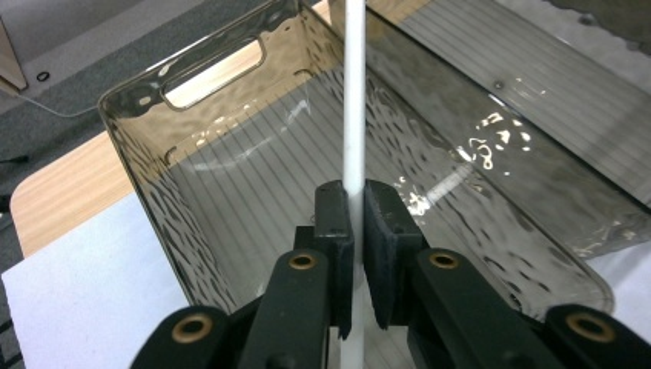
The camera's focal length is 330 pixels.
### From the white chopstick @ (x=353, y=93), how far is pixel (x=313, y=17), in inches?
6.7 inches

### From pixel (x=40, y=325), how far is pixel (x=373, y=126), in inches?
10.9 inches

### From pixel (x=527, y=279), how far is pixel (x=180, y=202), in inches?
9.1 inches

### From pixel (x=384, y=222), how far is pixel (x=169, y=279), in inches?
8.2 inches

